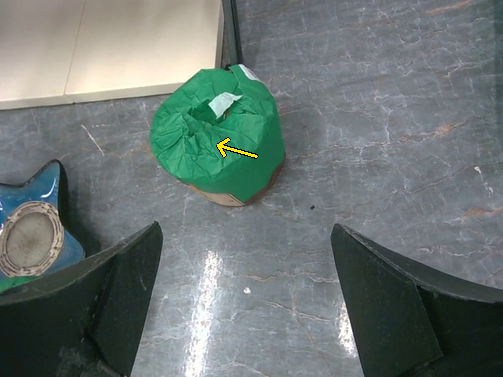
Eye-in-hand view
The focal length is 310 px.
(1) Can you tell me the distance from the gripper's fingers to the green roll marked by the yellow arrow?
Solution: ~126 millimetres.
